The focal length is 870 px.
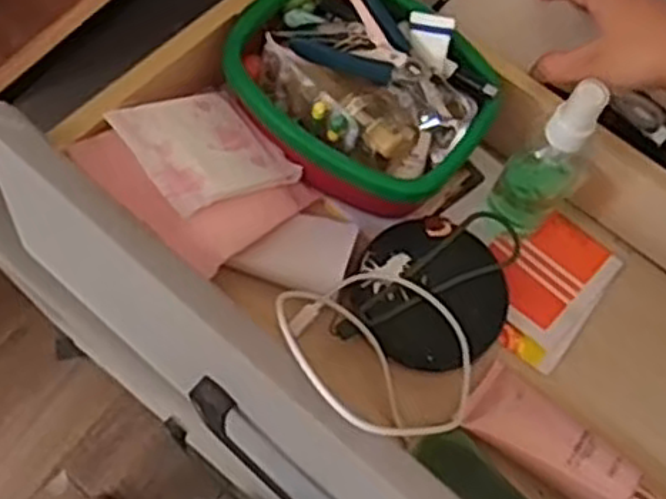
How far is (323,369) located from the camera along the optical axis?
50.0 centimetres

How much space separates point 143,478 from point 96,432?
0.074 metres

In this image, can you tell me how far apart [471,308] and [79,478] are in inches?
23.82

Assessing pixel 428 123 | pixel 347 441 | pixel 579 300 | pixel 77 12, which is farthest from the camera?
pixel 579 300

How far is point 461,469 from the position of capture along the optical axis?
18.86 inches

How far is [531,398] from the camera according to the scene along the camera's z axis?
0.510 metres

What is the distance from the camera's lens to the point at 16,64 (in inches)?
16.93

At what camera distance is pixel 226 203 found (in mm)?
481

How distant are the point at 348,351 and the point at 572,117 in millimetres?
179

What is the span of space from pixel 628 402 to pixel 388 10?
0.274 m

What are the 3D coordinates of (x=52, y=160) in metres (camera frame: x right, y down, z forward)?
(-0.135, -0.043, 0.414)

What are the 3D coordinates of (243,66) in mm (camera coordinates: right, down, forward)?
(-52, -107, 502)

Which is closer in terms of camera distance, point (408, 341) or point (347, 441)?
point (347, 441)

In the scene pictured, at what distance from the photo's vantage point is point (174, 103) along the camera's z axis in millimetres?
495

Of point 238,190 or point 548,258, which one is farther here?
point 548,258

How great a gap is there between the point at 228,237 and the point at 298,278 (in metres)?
0.054

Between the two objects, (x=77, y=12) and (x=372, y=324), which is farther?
(x=372, y=324)

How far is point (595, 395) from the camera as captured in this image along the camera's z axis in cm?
52.2

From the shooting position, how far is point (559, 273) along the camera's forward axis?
0.549 metres

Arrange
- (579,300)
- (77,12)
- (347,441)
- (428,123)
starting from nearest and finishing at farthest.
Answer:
(347,441) → (77,12) → (428,123) → (579,300)

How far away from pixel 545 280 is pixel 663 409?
10.2cm

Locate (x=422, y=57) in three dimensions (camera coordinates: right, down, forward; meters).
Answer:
(0.052, -0.111, 0.497)

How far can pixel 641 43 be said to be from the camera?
0.474 meters
